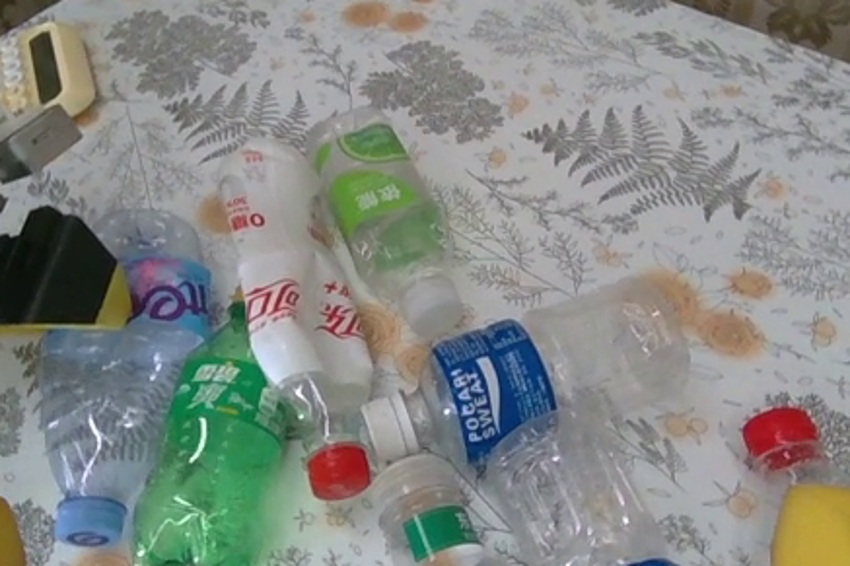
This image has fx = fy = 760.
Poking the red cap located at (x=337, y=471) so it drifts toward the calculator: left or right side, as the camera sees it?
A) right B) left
A) right
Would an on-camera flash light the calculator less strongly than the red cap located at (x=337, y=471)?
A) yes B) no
A) yes
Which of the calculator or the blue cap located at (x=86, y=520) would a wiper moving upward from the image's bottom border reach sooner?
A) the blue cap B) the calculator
A) the blue cap
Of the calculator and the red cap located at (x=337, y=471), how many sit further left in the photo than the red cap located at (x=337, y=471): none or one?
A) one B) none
A) one
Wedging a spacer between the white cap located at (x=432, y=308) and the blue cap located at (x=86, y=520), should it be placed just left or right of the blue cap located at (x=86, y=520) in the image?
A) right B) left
A) right
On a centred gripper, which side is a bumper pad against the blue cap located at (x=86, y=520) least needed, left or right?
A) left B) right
B) right
